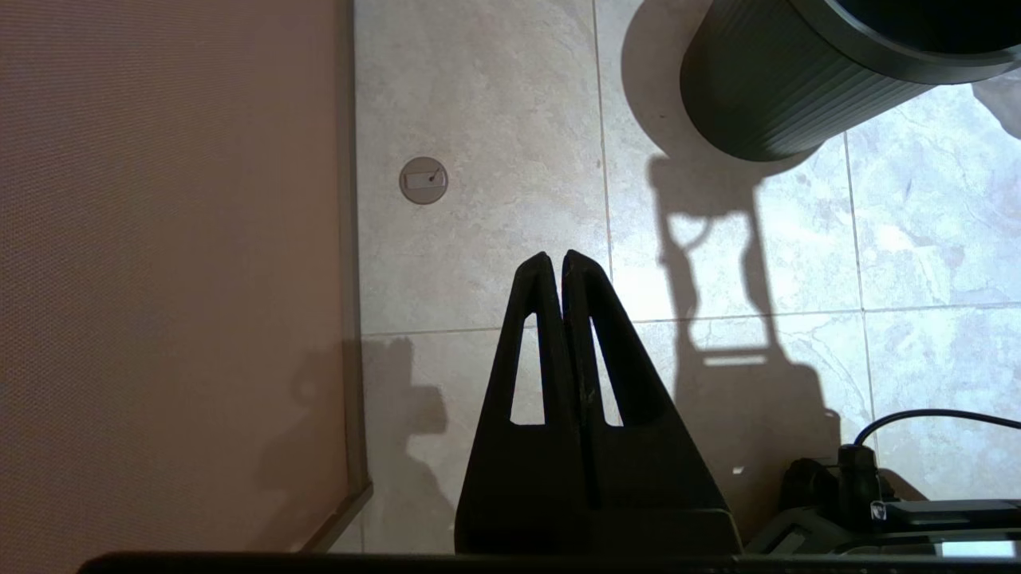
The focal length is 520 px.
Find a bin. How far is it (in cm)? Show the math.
Location: (766, 88)
Endpoints: (680, 80), (983, 80)
Size in the image = 983 - 680 = 303 px
Actual size ≈ 29.6 cm
Distance = focal length * actual size / size in the image = 520 * 29.6 / 303 = 50.8 cm
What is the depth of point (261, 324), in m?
0.40
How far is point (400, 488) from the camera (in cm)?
60.7
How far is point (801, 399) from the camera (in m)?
0.62
